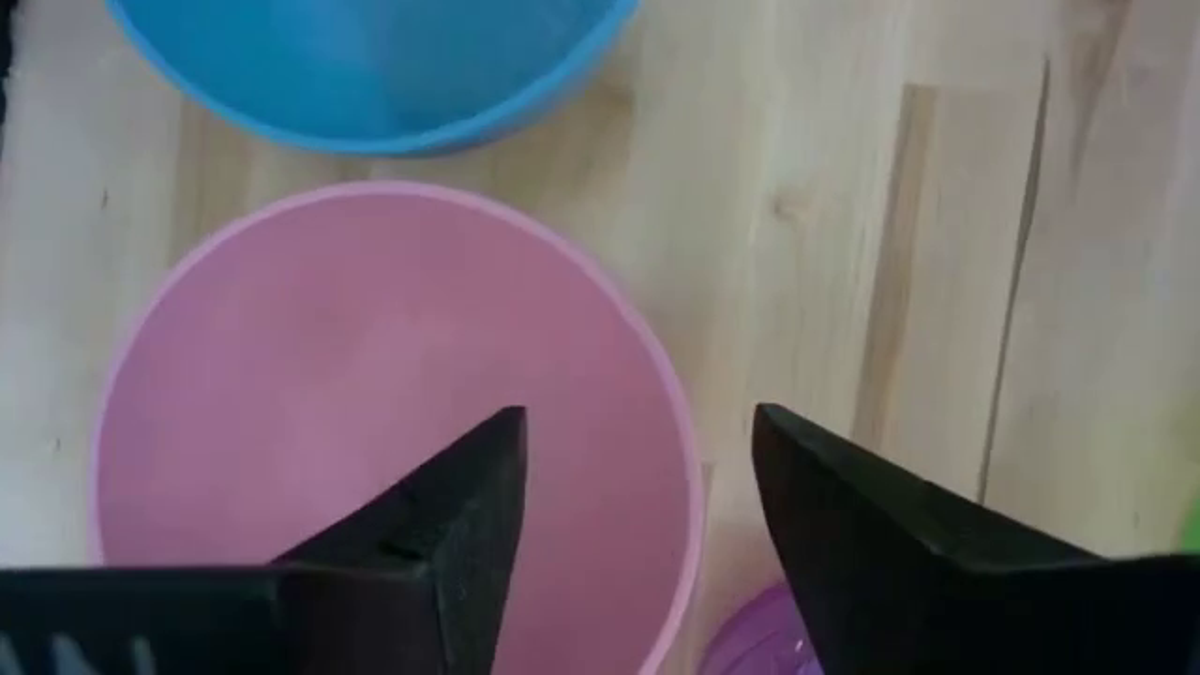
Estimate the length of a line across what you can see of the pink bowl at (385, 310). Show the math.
Actual span ~ 13.9 cm
Edge pixels: (134, 335), (698, 493)
Apparent span = sqrt((698 - 134)**2 + (493 - 335)**2) = 586 px
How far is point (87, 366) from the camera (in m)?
0.224
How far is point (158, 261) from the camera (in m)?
0.221
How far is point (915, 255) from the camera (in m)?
0.201
